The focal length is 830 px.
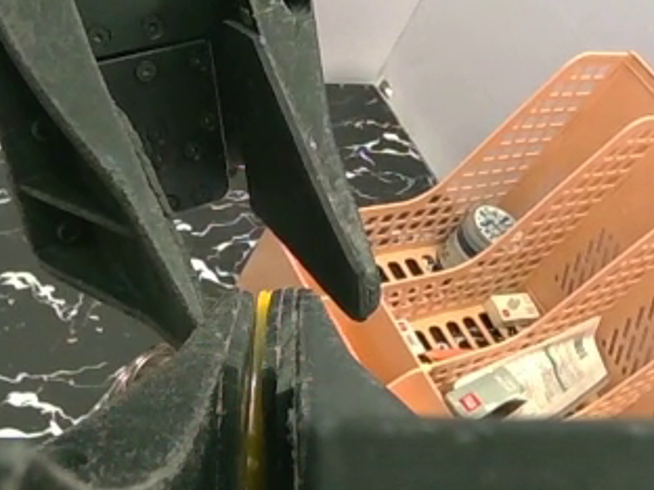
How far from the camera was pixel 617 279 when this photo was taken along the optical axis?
2.368 ft

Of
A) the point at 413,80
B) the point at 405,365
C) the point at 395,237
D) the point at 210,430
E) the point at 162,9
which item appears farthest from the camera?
the point at 413,80

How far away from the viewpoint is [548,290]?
0.847 meters

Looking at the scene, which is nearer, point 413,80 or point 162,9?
point 162,9

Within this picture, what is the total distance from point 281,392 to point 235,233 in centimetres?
68.8

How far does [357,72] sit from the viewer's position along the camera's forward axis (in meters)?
1.070

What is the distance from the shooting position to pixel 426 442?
0.035 m

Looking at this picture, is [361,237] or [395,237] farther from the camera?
[395,237]

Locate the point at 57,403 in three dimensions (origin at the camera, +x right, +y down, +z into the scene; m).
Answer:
(-0.196, 0.115, 0.601)

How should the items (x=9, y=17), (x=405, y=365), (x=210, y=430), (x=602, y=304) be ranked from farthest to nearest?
(x=602, y=304)
(x=405, y=365)
(x=9, y=17)
(x=210, y=430)

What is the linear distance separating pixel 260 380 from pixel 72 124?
95mm

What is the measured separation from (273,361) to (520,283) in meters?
0.773

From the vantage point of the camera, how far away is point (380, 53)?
1.060 m

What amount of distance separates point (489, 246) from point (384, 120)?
0.263 meters

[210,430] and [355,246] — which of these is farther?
[355,246]

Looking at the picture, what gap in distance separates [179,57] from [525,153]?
2.069ft

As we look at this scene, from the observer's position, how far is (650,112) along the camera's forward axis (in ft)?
2.422

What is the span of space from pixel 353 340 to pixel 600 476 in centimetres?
67.0

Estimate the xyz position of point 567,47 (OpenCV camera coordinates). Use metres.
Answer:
(0.248, -0.205, 0.850)

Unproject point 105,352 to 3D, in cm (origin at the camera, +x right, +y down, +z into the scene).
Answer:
(-17.3, 8.4, 64.4)

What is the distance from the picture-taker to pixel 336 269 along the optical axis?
195 millimetres

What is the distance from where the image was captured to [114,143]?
183 millimetres

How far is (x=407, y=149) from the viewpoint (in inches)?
39.03
